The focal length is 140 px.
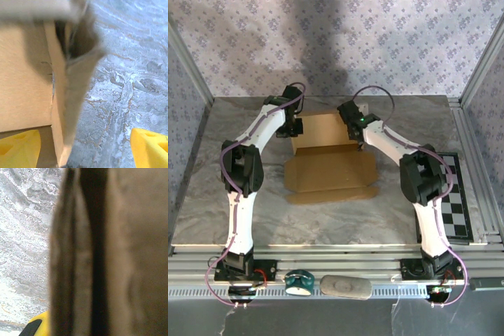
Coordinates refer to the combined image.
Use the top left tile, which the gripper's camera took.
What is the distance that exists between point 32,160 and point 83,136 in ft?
0.366

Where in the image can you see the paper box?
(10,80)

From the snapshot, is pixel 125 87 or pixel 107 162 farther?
pixel 125 87

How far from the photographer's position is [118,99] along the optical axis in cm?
21.3

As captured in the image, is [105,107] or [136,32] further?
[136,32]

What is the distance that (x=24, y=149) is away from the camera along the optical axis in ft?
0.237

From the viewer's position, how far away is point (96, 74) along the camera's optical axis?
0.213m

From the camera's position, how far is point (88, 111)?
19.6 centimetres

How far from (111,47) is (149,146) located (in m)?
0.189

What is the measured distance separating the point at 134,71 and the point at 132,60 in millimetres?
20

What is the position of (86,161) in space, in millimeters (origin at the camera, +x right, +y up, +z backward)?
(4, -103, -180)

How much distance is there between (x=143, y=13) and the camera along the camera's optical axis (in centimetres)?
27.1

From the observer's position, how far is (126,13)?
259 mm

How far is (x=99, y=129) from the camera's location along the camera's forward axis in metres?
0.194

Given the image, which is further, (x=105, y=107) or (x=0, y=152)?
(x=105, y=107)

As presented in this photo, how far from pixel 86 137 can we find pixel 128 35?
0.619 ft

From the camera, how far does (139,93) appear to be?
0.225 m

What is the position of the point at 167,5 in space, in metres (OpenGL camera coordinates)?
(0.184, 0.172, -0.297)
